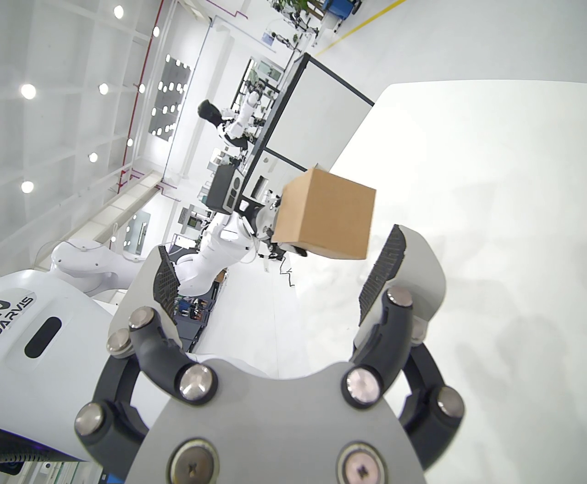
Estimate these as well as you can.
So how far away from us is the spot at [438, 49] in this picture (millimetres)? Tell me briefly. In camera coordinates, the spot at [438, 49] has a depth of 1452 millimetres.
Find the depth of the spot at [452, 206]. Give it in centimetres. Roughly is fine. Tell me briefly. The estimated depth of the spot at [452, 206] from the camera is 30 centimetres.
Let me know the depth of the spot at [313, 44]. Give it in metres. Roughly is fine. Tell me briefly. From the lens, the spot at [313, 44] is about 4.88 metres away.
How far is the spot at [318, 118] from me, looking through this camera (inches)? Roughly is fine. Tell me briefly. The camera sees the spot at [318, 118] at a depth of 34 inches.
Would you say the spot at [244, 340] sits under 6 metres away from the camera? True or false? True.
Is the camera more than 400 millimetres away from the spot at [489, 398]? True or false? False.
